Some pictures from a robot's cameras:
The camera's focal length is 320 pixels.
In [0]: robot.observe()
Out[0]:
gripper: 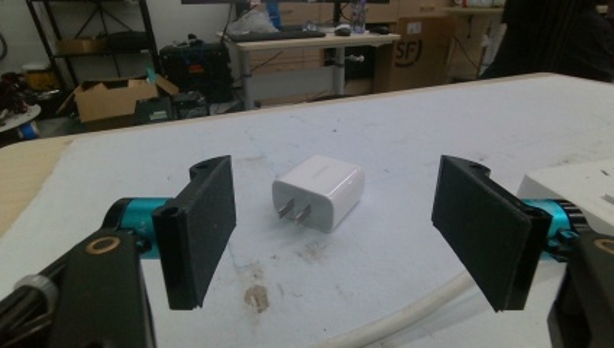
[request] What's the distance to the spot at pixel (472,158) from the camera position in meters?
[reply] ~0.290 meters
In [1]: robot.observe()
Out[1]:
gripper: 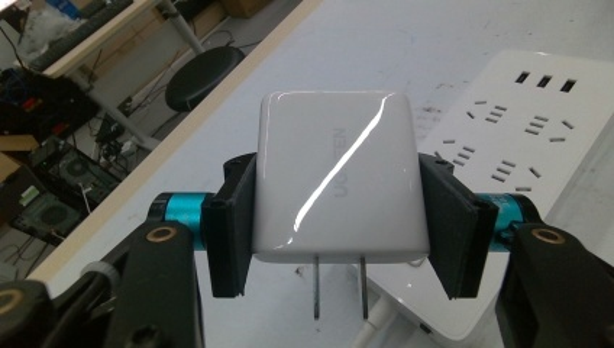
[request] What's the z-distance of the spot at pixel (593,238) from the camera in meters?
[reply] ~0.178 meters
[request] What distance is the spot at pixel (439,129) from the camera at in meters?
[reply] ~0.227 meters
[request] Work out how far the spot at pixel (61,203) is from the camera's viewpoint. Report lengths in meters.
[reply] ~1.186 meters
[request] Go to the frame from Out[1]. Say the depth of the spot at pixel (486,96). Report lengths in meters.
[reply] ~0.229 meters
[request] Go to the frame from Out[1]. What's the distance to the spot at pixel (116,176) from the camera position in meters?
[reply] ~1.481 meters
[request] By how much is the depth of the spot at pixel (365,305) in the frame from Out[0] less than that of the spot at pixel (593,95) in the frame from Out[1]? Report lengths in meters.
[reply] 0.044 meters
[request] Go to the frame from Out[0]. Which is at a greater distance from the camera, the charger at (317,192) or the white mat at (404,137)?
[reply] the white mat
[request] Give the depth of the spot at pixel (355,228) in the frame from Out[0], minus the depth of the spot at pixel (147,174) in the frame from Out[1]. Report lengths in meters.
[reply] -0.193 meters
